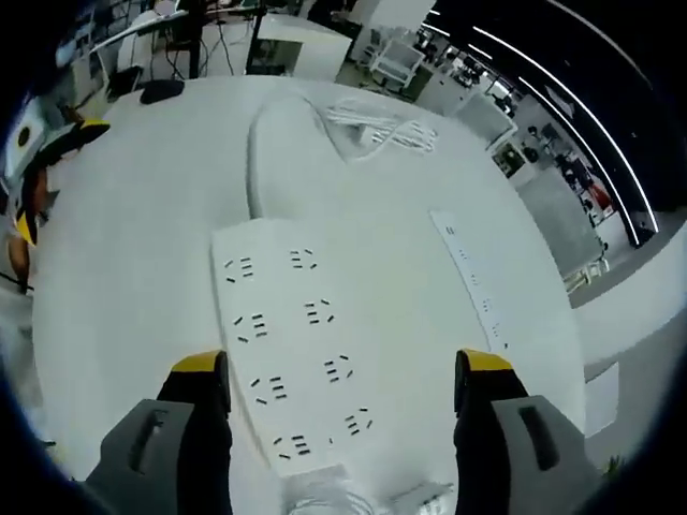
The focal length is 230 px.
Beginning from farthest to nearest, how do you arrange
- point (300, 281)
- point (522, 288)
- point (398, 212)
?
point (522, 288) → point (398, 212) → point (300, 281)

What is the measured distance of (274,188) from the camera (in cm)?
24.4

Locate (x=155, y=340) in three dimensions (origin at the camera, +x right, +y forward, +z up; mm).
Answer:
(-159, 134, -71)

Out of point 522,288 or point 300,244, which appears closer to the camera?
point 300,244

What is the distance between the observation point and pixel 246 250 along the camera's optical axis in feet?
0.567

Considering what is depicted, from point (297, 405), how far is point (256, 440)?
0.062 meters

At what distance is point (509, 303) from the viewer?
0.306 metres

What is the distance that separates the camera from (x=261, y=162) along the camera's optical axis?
0.842 feet

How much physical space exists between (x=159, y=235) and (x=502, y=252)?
0.535 m

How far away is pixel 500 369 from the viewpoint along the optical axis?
75 millimetres

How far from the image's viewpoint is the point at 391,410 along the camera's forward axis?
17.4 centimetres

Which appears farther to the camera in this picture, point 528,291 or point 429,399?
point 528,291

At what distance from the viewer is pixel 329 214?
253 mm

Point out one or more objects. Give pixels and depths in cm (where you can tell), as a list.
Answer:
- white charger [429, 498]
- power strip [295, 356]: 14.3 cm

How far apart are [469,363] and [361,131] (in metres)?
0.355

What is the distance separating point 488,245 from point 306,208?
0.327 m

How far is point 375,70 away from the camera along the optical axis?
2028 millimetres

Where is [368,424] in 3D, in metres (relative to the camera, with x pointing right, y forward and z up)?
(0.019, 0.134, -0.124)
